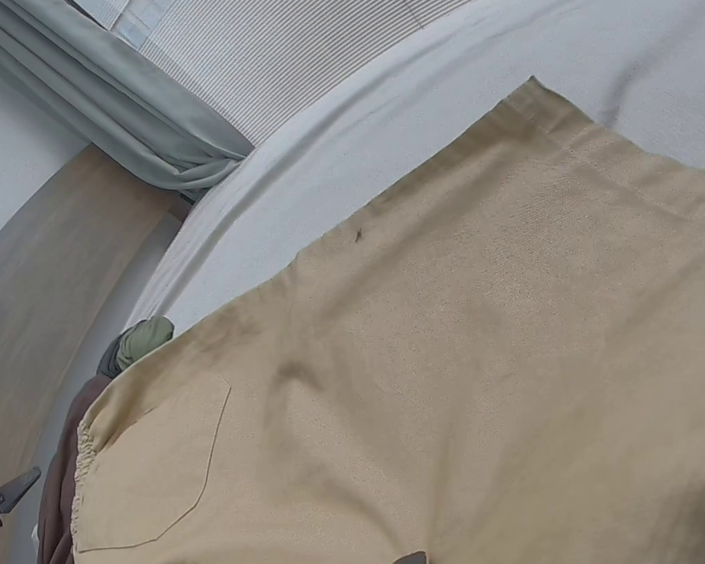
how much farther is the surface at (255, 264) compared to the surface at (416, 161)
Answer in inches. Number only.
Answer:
4.4
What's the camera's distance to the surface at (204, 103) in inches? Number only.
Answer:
47.8
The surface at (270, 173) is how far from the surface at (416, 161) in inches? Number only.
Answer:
15.9
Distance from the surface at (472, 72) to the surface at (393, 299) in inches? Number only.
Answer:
12.1
